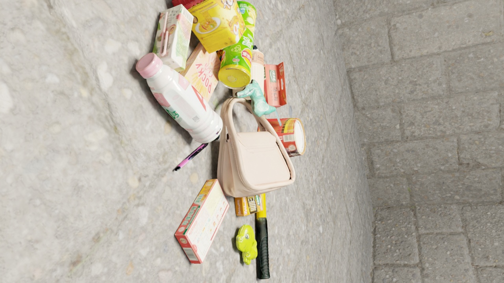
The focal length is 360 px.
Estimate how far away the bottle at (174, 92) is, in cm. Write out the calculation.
Edge pixels: (141, 58), (217, 138)
Actual size parallel to the image plane ≈ 19.8 cm
Size in the image = √((217 − 141)² + (138 − 58)²) = 110 px
Distance = focal length × actual size ÷ size in the image = 360 × 19.8 ÷ 110 = 64.8 cm
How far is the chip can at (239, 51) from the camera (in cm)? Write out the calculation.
Edge pixels: (241, 1), (233, 88)
Actual size parallel to the image plane ≈ 20.3 cm
Size in the image = √((241 − 233)² + (88 − 1)²) = 87 px
Distance = focal length × actual size ÷ size in the image = 360 × 20.3 ÷ 87 = 84.0 cm
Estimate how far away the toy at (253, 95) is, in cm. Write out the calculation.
Edge pixels: (245, 86), (269, 114)
Actual size parallel to the image plane ≈ 8.6 cm
Size in the image = √((269 − 245)² + (114 − 86)²) = 37 px
Distance = focal length × actual size ÷ size in the image = 360 × 8.6 ÷ 37 = 83.7 cm
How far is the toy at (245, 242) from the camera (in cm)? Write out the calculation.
Edge pixels: (240, 227), (250, 263)
Actual size parallel to the image plane ≈ 8.9 cm
Size in the image = √((250 − 240)² + (263 − 227)²) = 37 px
Distance = focal length × actual size ÷ size in the image = 360 × 8.9 ÷ 37 = 86.6 cm
